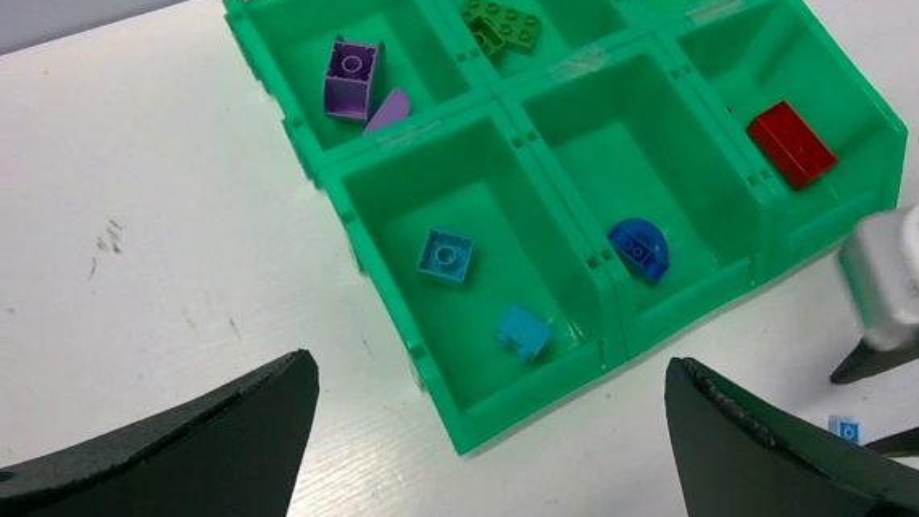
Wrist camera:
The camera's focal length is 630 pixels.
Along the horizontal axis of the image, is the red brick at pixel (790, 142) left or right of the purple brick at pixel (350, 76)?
right
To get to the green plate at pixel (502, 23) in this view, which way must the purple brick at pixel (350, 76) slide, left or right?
right
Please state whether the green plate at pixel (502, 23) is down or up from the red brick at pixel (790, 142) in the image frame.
up
